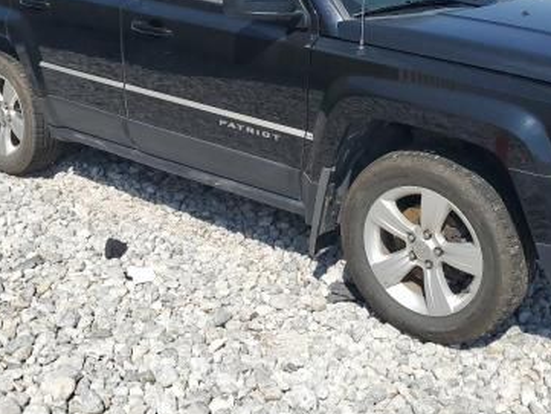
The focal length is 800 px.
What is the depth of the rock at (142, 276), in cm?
415.2
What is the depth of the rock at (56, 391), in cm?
321.9
